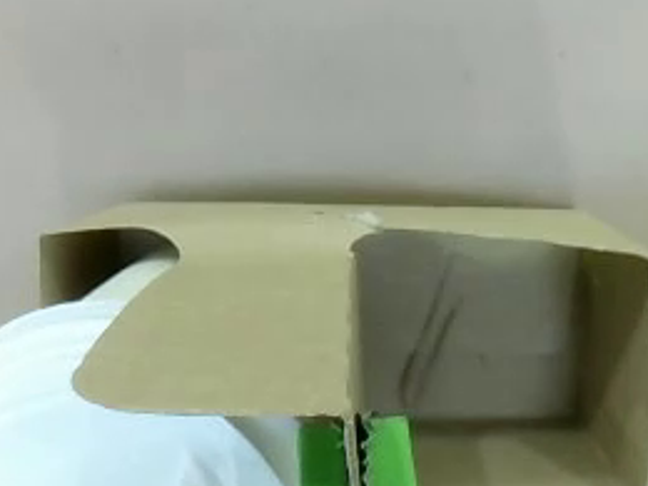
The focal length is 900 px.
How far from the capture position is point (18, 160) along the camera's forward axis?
1.141ft

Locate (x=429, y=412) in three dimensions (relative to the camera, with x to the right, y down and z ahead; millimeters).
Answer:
(43, 69, 361)

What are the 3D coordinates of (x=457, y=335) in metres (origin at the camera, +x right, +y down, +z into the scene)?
(0.053, 0.037, 0.357)

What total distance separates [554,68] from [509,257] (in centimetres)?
7.7

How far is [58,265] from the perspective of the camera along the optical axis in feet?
1.14

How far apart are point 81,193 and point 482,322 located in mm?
168

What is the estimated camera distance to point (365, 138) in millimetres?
347

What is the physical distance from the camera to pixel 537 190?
1.148 feet

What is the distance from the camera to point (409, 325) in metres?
0.36

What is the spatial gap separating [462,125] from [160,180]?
11.9cm

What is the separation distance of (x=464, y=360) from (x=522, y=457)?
47 millimetres

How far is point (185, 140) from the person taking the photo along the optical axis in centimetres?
34.7

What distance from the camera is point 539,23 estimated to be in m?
0.34

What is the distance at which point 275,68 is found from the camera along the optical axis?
34.3 cm

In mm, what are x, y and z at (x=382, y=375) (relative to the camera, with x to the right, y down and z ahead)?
(23, 53, 358)

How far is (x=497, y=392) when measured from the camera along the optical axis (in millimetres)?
360
